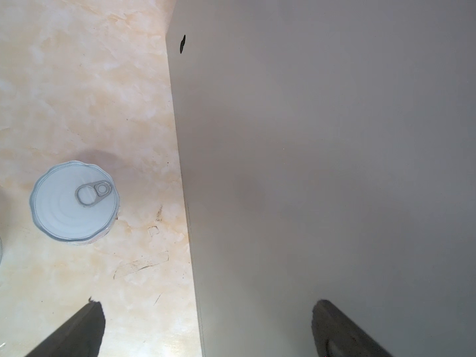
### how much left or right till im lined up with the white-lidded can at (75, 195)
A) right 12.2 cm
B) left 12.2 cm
B

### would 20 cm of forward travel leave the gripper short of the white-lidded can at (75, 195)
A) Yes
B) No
B

